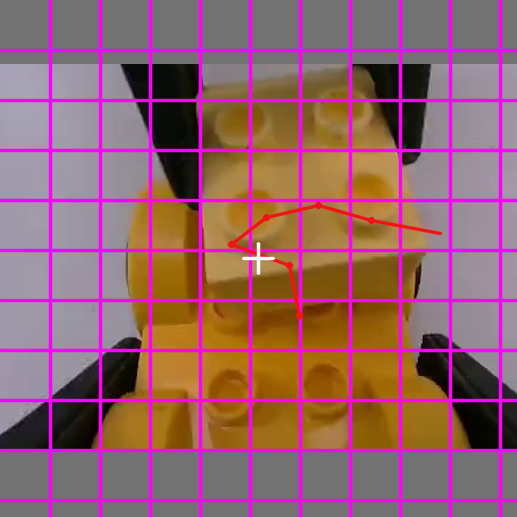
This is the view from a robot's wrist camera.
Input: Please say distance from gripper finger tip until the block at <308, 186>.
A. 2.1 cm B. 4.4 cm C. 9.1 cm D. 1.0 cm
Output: B
